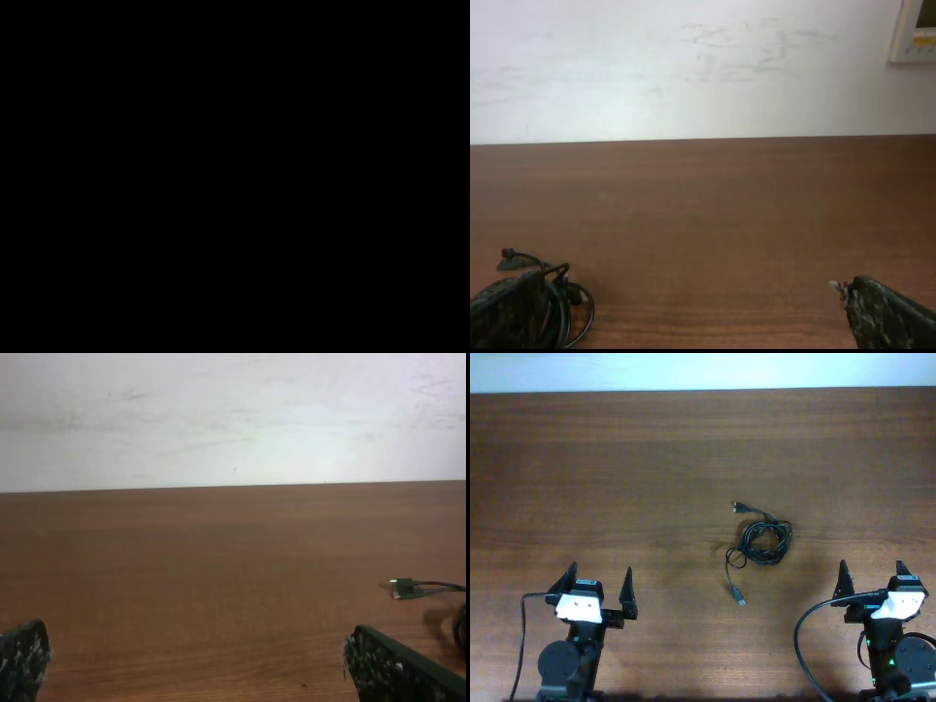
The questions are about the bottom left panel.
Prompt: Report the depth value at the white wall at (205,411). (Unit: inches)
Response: roughly 22in

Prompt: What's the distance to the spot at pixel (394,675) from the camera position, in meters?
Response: roughly 0.08m

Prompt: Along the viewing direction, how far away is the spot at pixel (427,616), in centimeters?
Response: roughly 35cm

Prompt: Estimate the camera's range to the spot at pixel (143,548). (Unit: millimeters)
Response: roughly 431mm

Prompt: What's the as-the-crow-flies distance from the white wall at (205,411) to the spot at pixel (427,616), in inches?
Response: roughly 18in

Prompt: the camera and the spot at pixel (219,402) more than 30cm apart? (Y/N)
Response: Y

